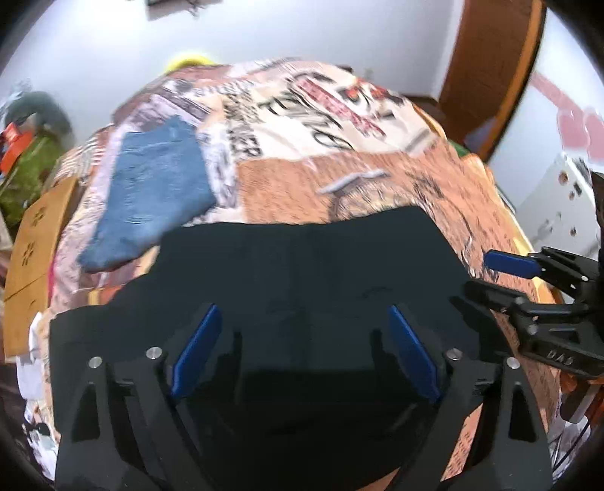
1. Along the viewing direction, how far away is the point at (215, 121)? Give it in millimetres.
427
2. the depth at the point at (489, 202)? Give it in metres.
0.310
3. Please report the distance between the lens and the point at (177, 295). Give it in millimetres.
168
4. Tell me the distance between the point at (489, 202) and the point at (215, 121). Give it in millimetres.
568
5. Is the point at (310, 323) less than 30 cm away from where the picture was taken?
yes
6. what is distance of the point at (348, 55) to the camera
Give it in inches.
48.3
